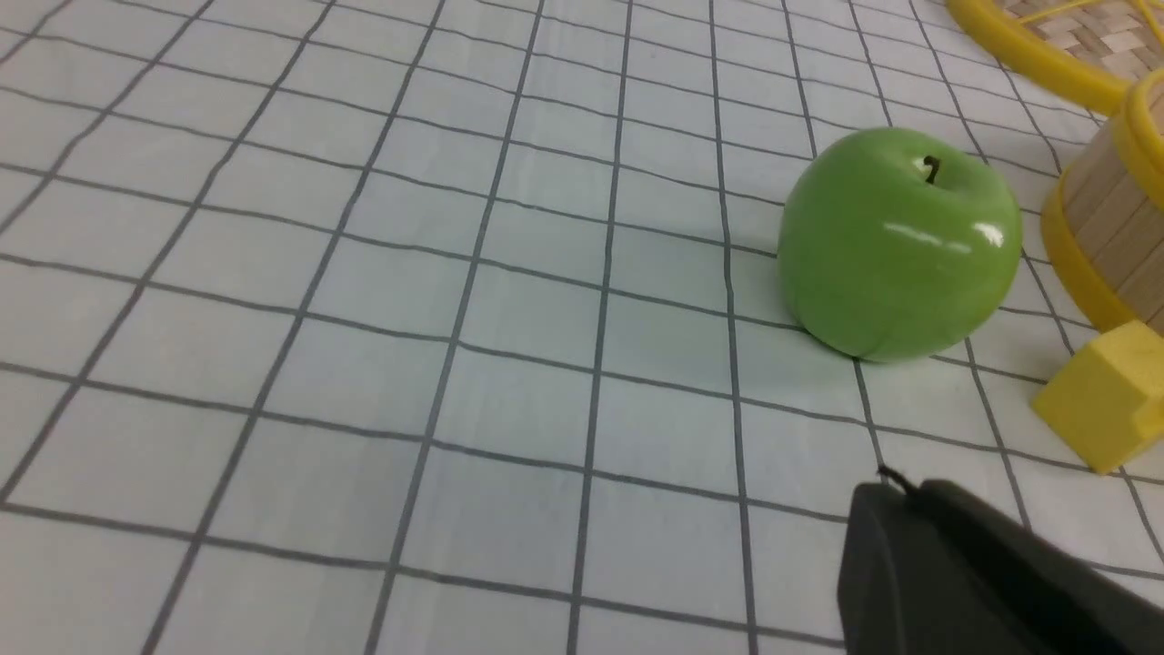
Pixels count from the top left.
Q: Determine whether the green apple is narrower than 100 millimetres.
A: Yes.
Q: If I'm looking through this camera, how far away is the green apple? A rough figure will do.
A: 260 millimetres.
